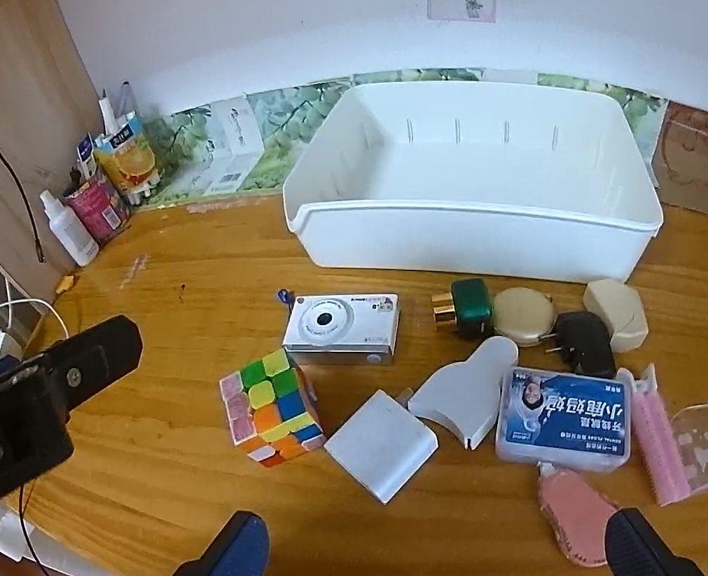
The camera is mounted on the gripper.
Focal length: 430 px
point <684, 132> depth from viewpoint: 391 millimetres
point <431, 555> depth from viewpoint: 231 millimetres
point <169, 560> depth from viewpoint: 265 millimetres
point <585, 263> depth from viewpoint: 315 millimetres
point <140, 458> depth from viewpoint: 331 millimetres
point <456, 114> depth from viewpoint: 491 millimetres
